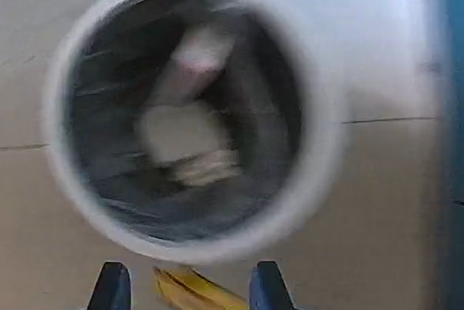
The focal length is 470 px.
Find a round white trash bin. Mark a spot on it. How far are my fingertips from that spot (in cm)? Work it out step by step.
Where the fingertips would meet: at (190, 273), depth ≈ 13.1 cm
Round white trash bin: at (328, 123), depth ≈ 39.1 cm
Forward = object depth - fingertip depth = 39.1 - 13.1 = 26.0 cm
Right of the fingertips ≈ 11.8 cm
Down from the fingertips ≈ -5.9 cm
Total distance = sqrt(forward^2 + right^2 + down^2) = sqrt(26.0^2 + 11.8^2 + (-5.9)^2) = 29.2 cm
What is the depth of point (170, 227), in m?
0.433
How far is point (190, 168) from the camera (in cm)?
55.9
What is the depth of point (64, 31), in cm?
62.2
